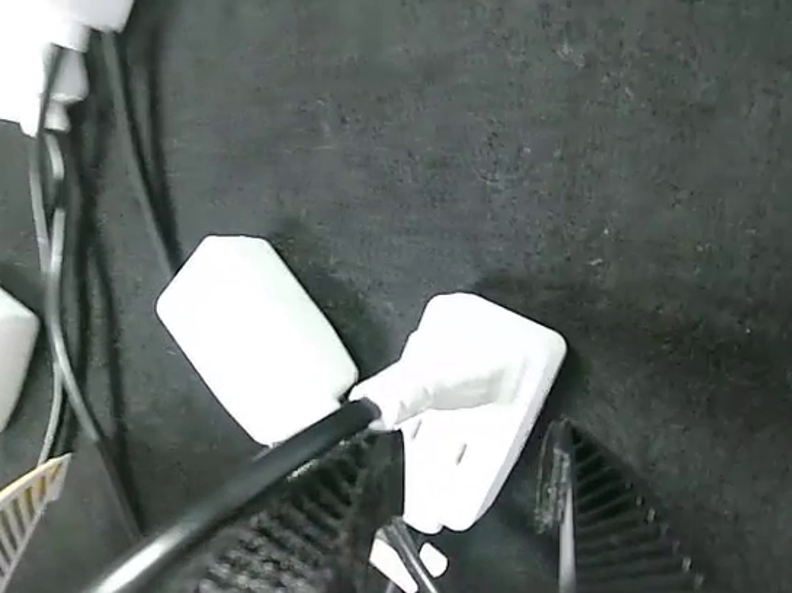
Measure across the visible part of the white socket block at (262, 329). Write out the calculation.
Physical span: about 3.5 cm
Endpoints: (200, 376), (307, 296)
Span in the image = sqrt((307 - 200)^2 + (376 - 296)^2) = 134 px
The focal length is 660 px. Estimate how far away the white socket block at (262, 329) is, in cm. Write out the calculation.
Distance = focal length * physical span / span in the image = 660 * 3.5 / 134 = 17.2 cm
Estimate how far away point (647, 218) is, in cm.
15.1
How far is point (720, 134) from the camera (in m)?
0.143
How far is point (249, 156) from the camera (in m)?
0.189
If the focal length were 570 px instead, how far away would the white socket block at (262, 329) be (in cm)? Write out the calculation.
Distance = focal length * physical span / span in the image = 570 * 3.5 / 134 = 14.9 cm
